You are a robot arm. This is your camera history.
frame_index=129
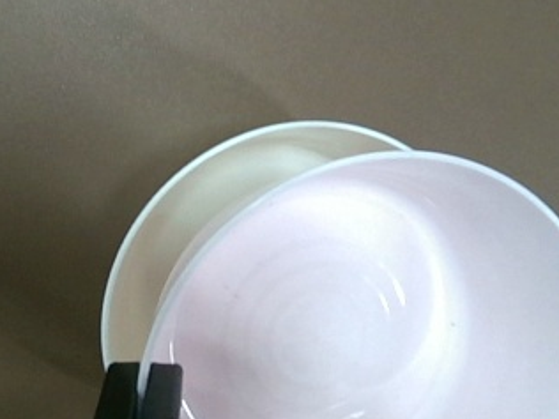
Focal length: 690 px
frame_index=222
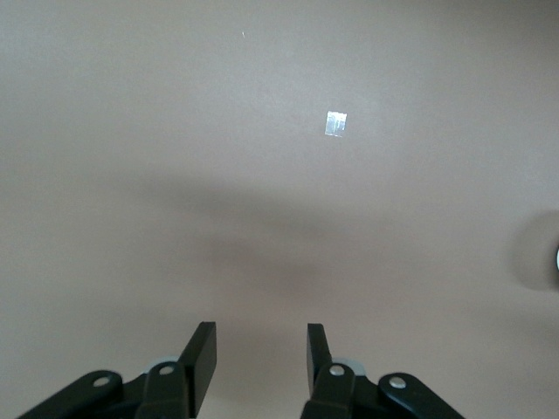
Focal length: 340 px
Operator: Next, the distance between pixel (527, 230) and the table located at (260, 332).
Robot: ~0.410 m
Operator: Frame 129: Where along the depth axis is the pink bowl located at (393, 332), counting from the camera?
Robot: ~0.208 m
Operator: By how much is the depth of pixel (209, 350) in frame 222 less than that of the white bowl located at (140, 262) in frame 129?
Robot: 0.074 m
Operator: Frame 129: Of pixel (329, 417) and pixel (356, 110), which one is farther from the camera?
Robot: Pixel (356, 110)
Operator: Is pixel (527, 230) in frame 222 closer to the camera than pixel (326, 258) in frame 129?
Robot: No
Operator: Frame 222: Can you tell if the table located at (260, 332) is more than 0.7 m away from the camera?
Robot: No
